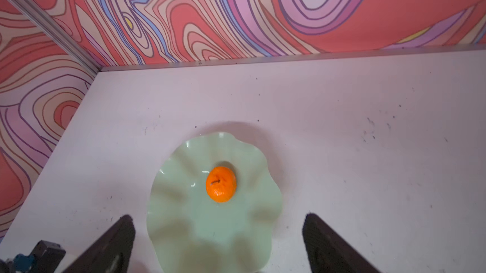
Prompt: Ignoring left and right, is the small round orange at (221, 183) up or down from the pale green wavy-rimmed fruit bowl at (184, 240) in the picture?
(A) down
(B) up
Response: B

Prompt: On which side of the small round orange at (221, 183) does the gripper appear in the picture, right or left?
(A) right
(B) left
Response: B

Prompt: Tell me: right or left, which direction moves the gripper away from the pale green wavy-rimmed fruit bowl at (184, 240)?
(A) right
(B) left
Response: A

